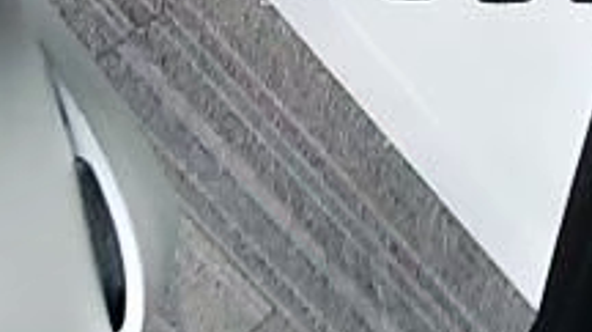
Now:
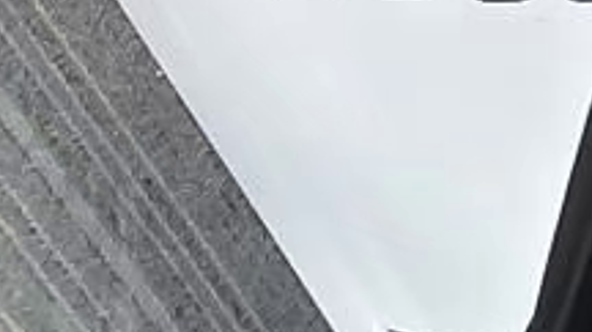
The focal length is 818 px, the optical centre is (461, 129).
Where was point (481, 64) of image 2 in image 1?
out of view
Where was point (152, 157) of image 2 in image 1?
[394, 224]
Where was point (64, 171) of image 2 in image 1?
[322, 249]
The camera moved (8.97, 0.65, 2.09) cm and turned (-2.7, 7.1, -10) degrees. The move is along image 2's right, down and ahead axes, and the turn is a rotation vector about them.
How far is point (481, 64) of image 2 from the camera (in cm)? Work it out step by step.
Match in image 1: out of view, so can't triangulate
Depth ≈ 31.2 cm
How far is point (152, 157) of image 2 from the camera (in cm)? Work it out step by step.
Match in image 1: (394, 224)
Lens distortion: small
Corrected for the turn = (394, 224) rotated by (2.7, -7.1, 10) degrees = (279, 165)
Disparity in x = 279 - 152 = 127 px
Pixels from centre = 279 - 461 = -182 px
Depth = (focal length × move right - pixels from centre × move ahead) / disparity = (818 × 8.97 - (-182) × 2.09) / 127 = (7337.46 - (-380.38)) / 127 = 7717.84 / 127 = 60.8 cm
